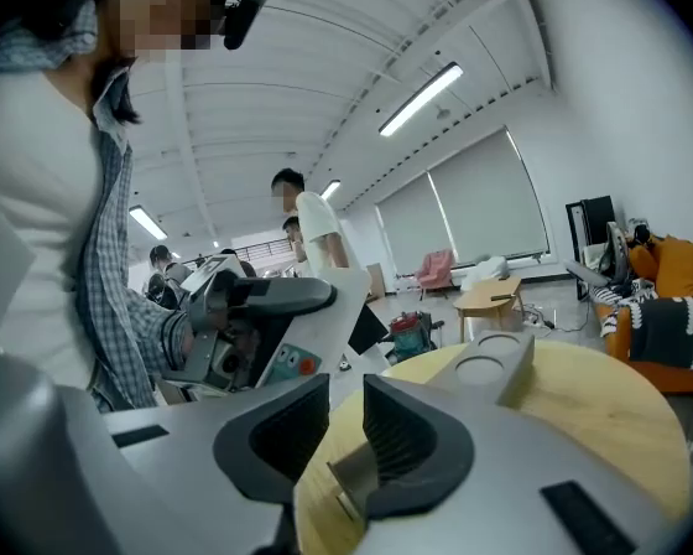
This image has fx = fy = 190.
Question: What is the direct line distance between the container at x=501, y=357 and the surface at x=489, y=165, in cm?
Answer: About 375.1 centimetres apart.

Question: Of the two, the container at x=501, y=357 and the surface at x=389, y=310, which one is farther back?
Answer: The surface at x=389, y=310 is farther.

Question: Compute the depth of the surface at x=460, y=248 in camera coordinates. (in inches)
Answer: Maybe 135.3 inches.

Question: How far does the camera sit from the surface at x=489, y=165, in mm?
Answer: Depth: 2503 millimetres.

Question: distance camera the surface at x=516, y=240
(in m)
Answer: That's 2.530 metres.

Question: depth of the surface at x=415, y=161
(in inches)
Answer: Roughly 138.4 inches.

